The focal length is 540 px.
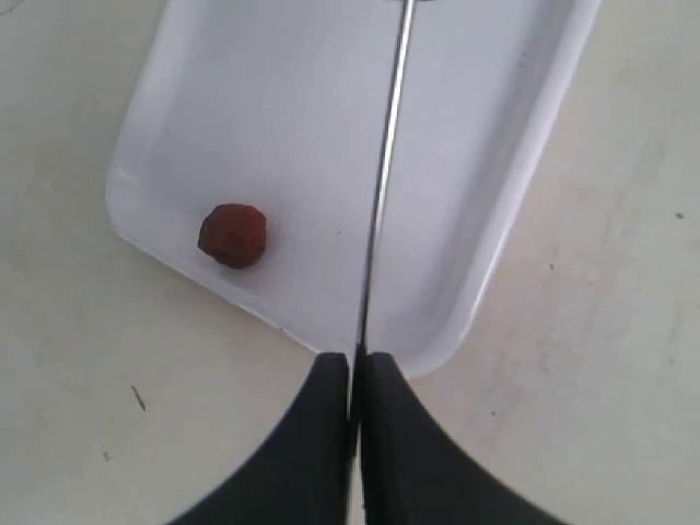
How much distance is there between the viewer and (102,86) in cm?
29.0

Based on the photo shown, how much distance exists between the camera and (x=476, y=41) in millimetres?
178

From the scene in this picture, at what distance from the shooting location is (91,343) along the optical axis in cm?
26.2

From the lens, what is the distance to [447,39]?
0.602ft

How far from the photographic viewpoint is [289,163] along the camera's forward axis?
21.3cm

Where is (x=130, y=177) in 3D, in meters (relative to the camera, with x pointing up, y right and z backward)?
(0.030, -0.104, -0.260)

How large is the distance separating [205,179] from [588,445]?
0.18 meters

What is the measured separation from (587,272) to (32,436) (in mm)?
274

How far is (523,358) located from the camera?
156 millimetres

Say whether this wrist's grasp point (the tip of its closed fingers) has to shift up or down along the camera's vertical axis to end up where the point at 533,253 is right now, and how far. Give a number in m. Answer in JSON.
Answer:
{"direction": "up", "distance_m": 0.030}

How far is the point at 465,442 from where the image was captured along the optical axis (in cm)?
16.1

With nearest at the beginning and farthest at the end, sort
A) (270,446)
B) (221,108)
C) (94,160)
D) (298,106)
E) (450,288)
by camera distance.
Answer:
(270,446) < (450,288) < (298,106) < (221,108) < (94,160)

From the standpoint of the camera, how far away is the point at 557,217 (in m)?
0.16

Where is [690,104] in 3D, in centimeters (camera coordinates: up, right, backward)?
(3.6, 9.0, -14.4)

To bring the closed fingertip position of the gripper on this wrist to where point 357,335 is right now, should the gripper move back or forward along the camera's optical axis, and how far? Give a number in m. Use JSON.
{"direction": "forward", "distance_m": 0.064}

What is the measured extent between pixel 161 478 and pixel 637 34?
233 millimetres

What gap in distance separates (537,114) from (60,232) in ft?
0.82

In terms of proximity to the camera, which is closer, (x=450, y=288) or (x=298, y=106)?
(x=450, y=288)

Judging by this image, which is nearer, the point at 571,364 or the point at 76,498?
the point at 571,364

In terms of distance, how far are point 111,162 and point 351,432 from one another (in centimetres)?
20.9

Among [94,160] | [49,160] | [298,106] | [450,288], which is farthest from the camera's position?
[49,160]

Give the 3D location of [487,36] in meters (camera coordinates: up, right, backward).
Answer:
(0.066, 0.045, -0.176)

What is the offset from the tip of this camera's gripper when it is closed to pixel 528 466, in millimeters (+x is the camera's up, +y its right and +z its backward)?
(-29, 49, -31)

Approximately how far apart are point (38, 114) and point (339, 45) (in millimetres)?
211

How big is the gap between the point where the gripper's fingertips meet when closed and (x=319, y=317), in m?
0.07

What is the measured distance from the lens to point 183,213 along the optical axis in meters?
0.24

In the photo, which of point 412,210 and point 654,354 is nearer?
point 654,354
